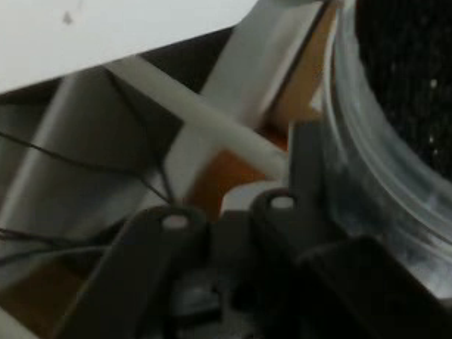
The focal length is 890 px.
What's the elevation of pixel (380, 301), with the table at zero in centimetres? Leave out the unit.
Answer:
24.2
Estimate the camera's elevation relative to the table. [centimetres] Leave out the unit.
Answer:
24.4
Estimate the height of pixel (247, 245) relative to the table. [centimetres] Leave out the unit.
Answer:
21.9
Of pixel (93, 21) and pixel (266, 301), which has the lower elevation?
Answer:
pixel (93, 21)
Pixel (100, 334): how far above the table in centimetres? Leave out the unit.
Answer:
21.6
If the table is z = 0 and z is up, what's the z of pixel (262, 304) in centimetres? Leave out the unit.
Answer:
22.7
